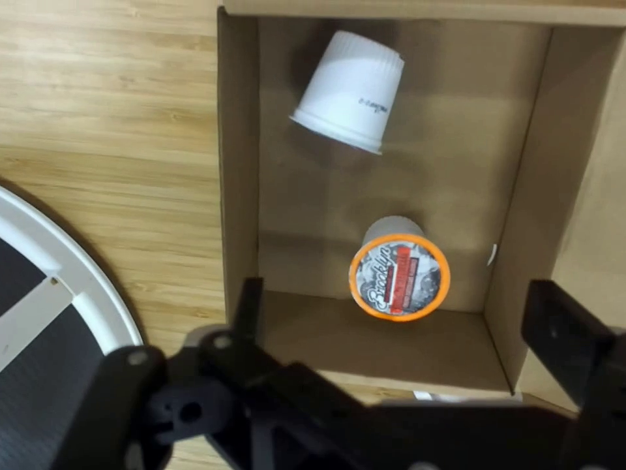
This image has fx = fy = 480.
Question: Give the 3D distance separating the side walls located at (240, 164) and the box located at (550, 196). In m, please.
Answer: Approx. 0.144 m

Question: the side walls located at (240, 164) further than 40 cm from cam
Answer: No

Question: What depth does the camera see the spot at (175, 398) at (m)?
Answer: Approx. 0.110 m

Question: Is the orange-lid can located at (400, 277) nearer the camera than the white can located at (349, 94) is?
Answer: No

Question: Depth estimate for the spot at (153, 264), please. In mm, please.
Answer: Approx. 311 mm

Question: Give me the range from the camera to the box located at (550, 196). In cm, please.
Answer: Approx. 21.4 cm

